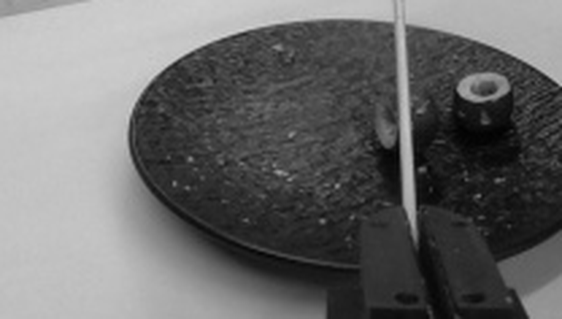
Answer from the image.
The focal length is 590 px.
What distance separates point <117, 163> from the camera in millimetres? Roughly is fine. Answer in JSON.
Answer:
{"estimate_mm": 278}
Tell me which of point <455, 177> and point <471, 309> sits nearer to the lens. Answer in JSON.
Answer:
{"estimate": "point <471, 309>"}
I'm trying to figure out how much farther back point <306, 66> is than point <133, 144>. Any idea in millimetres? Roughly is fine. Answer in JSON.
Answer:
{"estimate_mm": 79}
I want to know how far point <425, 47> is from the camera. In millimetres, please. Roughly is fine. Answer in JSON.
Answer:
{"estimate_mm": 335}
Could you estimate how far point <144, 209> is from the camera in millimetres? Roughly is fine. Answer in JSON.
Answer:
{"estimate_mm": 250}
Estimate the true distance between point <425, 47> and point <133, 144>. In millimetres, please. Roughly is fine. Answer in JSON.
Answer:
{"estimate_mm": 176}
